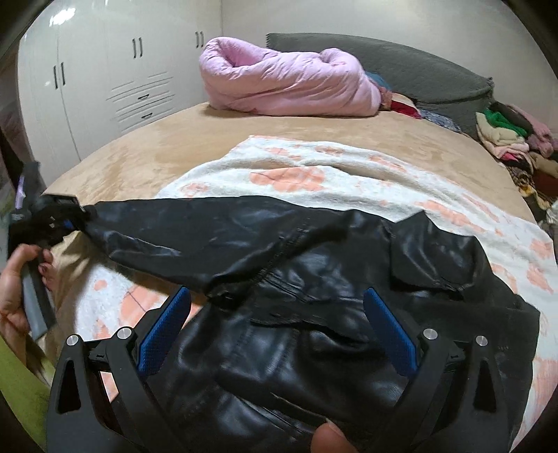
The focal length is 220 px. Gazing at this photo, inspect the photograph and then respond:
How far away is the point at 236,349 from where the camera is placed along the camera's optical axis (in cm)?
15.6

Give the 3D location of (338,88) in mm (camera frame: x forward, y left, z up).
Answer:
(730, -253, 589)

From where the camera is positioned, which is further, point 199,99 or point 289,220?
point 199,99

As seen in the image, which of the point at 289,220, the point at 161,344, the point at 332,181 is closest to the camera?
the point at 161,344

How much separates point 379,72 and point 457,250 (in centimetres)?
177.8

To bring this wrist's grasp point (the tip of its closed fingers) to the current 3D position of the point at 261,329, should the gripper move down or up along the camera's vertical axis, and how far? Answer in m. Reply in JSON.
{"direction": "down", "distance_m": 0.049}

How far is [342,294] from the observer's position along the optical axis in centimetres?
22.0

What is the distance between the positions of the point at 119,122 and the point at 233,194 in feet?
6.343

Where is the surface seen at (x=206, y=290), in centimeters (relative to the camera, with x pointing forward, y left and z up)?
(20.1, 7.2, -6.2)

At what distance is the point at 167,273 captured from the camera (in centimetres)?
21.5

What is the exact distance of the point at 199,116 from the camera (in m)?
0.901

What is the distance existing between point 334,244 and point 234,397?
206 millimetres

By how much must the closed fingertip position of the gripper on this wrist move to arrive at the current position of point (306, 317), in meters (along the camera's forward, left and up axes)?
(0.041, -0.023, -0.039)

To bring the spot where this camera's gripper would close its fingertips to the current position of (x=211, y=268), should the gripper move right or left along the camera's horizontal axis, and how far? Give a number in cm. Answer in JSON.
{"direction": "left", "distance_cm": 7.0}

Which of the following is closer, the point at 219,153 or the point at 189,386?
the point at 189,386

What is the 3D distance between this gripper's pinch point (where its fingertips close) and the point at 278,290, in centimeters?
9.4

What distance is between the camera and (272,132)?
64.6cm

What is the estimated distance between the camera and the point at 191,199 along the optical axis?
0.332m

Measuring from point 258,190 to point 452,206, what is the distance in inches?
16.51

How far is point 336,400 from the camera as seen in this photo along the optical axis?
0.124 meters

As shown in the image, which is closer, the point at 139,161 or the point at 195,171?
the point at 195,171

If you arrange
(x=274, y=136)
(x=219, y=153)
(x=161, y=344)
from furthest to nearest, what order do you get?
(x=274, y=136) > (x=219, y=153) > (x=161, y=344)

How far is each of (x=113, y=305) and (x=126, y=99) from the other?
81.55 inches

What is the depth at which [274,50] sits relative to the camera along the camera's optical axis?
155.3 centimetres

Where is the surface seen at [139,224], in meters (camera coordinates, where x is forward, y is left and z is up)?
(0.280, 0.213, 0.007)

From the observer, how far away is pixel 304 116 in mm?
825

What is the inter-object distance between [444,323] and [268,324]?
197 millimetres
